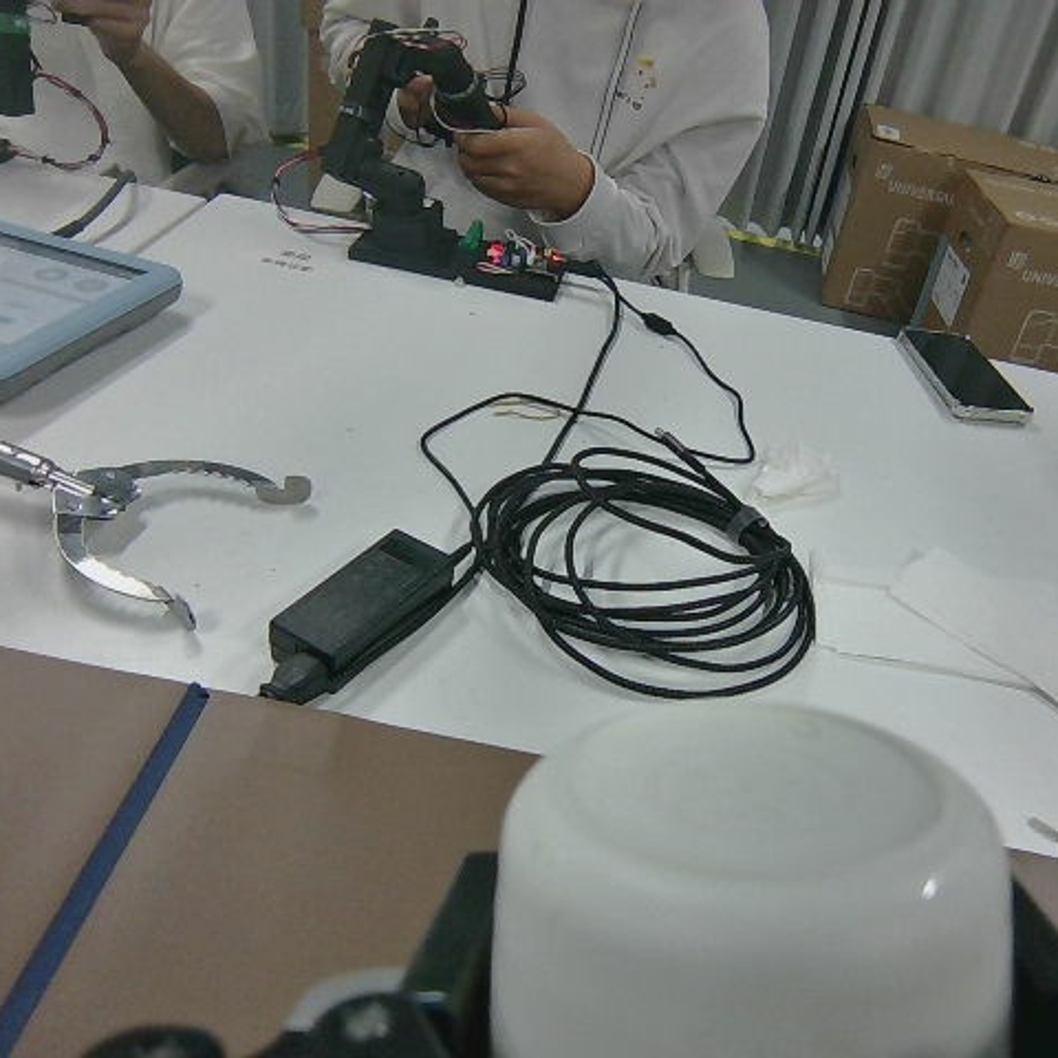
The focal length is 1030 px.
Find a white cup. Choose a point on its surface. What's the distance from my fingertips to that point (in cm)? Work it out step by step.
Where the fingertips would meet: at (725, 898), depth: about 16.0 cm
White cup: at (741, 880), depth: about 10.5 cm
Forward = object depth - fingertip depth = 10.5 - 16.0 = -5.5 cm
Right of the fingertips: about -0.2 cm
Down from the fingertips: about -2.1 cm
Straight-line distance = sqrt(forward^2 + right^2 + down^2) = sqrt((-5.5)^2 + (-0.2)^2 + (-2.1)^2) = 5.9 cm
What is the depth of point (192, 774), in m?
0.405
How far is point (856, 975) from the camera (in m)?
0.101
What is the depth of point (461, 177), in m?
1.160
